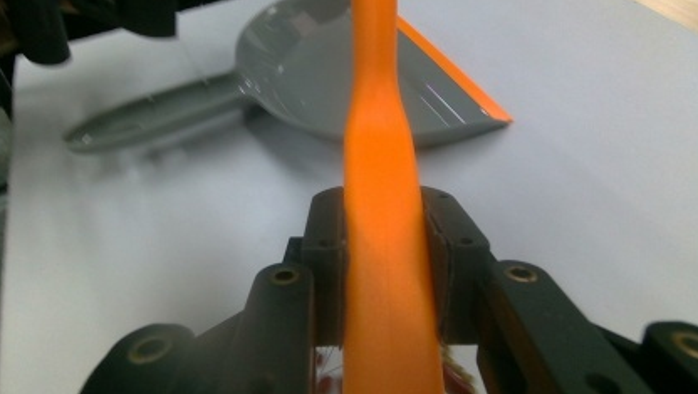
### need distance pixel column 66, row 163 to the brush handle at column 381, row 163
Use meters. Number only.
0.248

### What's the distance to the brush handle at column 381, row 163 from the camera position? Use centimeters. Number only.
9.1

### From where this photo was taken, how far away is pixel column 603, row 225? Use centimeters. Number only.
19.6

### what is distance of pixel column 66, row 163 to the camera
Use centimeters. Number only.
24.0

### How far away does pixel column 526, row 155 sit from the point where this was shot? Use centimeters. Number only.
22.5

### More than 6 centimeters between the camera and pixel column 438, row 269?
yes

